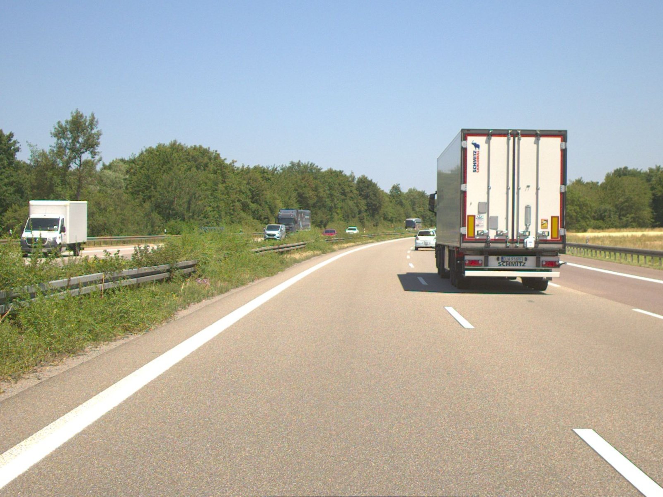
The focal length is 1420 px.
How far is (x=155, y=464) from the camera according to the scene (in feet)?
30.1

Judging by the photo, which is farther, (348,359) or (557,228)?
(557,228)

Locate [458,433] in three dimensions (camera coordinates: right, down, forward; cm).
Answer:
(94, 137, 1055)

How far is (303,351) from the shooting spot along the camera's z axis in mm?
17593

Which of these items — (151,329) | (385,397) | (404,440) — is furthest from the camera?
(151,329)

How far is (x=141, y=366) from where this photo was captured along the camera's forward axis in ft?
50.4

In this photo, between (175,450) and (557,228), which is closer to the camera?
(175,450)

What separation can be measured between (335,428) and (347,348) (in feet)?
23.3

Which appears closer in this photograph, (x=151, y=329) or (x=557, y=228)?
(x=151, y=329)

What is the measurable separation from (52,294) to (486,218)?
54.7 ft

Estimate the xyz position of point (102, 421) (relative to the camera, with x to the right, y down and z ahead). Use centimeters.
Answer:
(-179, 134, 1114)

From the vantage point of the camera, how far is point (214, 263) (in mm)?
38852

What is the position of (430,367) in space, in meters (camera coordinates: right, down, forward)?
(1.09, 1.31, 15.62)

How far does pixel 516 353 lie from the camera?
57.6ft

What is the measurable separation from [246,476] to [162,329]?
12.6 meters

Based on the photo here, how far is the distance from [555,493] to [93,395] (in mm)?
5770

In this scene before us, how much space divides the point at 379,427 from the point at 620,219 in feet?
76.9

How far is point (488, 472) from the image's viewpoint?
8930 mm

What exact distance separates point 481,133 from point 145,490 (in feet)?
84.0

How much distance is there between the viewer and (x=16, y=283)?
58.5 feet

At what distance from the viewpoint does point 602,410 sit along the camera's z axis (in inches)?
476

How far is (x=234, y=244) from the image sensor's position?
44.3 metres

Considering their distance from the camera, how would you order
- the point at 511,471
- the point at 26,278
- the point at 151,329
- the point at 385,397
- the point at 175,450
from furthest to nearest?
the point at 151,329
the point at 26,278
the point at 385,397
the point at 175,450
the point at 511,471
